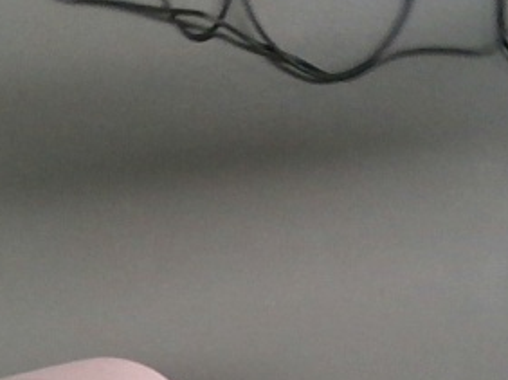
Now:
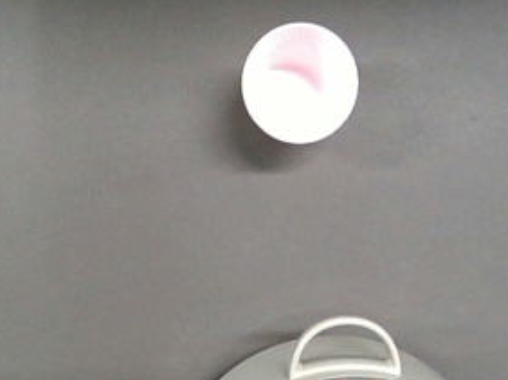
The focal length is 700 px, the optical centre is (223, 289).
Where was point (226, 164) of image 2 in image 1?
[140, 361]
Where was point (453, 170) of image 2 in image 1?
[368, 344]
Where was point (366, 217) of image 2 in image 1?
out of view
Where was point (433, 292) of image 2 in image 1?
out of view
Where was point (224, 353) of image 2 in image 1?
out of view
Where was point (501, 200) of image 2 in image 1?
[421, 368]
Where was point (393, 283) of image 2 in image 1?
out of view
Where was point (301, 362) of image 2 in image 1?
out of view
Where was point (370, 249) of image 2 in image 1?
out of view
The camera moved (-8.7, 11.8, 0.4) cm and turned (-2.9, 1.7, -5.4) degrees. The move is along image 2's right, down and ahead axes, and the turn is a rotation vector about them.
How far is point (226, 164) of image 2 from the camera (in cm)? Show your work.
In image 1: (140, 361)
Lens distortion: small
Without the rotation = (140, 361) rotated by (2.9, -1.7, 5.4) degrees = (114, 317)
Parallax in y = 317 − 164 = 153 px
Pixels from centre = 317 − 289 = 28 px
Depth = (focal length × move down − pixels from centre × move ahead) ÷ parallax = (700 × 11.8 − 28 × 0.4) ÷ 153 = (8260 − 11.2) ÷ 153 = 8248.8 ÷ 153 = 53.9 cm
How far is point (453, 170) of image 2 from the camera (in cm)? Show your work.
In image 1: (368, 344)
Lens distortion: small
Without the rotation = (368, 344) rotated by (2.9, -1.7, 5.4) degrees = (342, 321)
Parallax in y = 321 − 170 = 151 px
Pixels from centre = 321 − 289 = 32 px
Depth = (focal length × move down − pixels from centre × move ahead) ÷ parallax = (700 × 11.8 − 32 × 0.4) ÷ 151 = (8260 − 12.8) ÷ 151 = 8247.2 ÷ 151 = 54.6 cm
